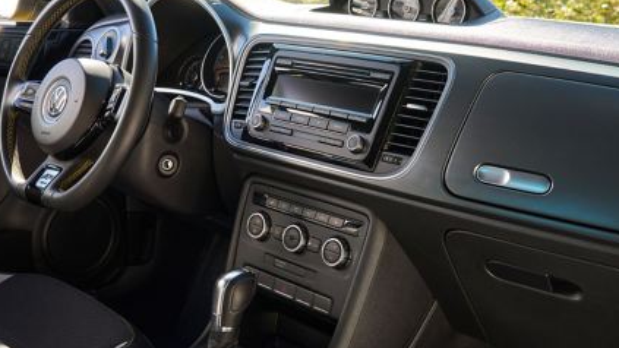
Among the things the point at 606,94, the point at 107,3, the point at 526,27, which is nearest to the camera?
the point at 606,94

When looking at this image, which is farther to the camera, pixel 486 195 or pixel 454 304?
pixel 454 304

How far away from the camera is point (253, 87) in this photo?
2013 millimetres

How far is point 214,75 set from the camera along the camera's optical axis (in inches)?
92.5

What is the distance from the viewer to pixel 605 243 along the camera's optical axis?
1.49 metres

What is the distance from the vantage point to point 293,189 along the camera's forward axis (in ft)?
6.47

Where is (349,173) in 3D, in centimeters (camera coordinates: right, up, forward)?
(7, 0, 179)

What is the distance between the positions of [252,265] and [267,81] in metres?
0.39

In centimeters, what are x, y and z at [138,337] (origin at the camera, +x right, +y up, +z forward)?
(-36, -34, 205)

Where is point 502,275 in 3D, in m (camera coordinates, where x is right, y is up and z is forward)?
(0.33, -0.18, 1.74)

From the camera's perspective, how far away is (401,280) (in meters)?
1.92

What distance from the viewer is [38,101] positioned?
1935 mm

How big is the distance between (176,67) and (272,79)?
1.68 feet

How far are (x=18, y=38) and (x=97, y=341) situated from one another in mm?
947

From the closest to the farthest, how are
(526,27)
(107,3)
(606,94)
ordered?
(606,94), (526,27), (107,3)

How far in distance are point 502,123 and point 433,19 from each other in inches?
17.1

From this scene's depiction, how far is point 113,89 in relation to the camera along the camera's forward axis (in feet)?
6.15

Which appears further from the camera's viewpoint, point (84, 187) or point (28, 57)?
point (28, 57)

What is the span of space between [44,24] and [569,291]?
1.18 m

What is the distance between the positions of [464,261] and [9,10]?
57.5 inches

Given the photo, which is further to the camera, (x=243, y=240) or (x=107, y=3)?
(x=107, y=3)

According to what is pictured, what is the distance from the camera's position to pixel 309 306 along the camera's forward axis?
1962 mm

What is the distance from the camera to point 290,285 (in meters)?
1.99
